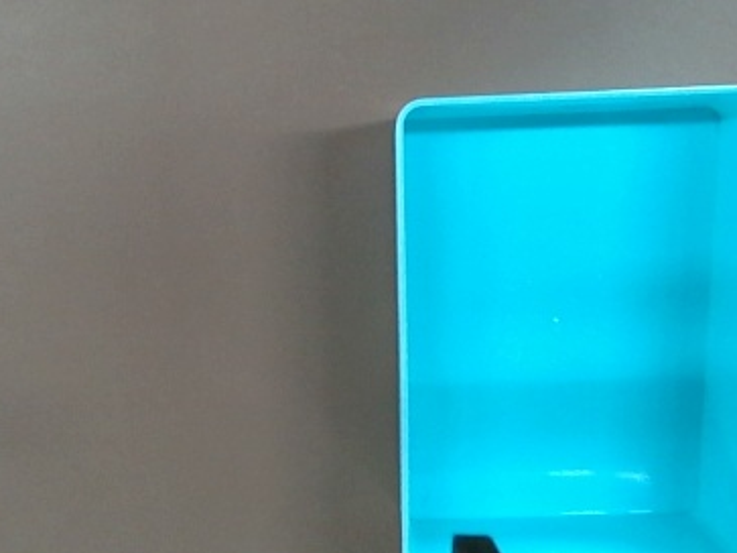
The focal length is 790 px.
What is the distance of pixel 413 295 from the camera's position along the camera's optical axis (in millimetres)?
569

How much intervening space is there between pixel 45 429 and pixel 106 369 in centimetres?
6.8

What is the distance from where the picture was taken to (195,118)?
0.53m

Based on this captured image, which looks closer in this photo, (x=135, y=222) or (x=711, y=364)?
(x=135, y=222)

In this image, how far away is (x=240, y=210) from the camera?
0.55 meters

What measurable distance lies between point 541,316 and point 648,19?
0.698ft

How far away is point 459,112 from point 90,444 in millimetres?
356

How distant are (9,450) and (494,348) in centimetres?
36.8

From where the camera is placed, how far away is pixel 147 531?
587 millimetres

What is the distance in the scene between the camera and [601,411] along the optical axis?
0.60 meters

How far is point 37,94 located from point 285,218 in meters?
0.19

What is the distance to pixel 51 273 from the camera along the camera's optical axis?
542 mm

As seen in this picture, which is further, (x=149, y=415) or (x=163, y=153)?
(x=149, y=415)

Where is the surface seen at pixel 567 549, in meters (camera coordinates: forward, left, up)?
(0.577, -0.139, -0.193)

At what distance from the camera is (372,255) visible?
1.835 ft

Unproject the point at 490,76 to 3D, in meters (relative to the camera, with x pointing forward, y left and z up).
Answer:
(0.542, -0.081, 0.136)

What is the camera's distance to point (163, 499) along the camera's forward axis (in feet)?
1.91

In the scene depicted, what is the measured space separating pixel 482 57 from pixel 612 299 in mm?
194

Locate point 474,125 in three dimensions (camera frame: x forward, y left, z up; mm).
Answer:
(545, -71, 103)

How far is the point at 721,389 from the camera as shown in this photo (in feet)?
1.90

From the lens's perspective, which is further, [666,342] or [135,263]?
[666,342]
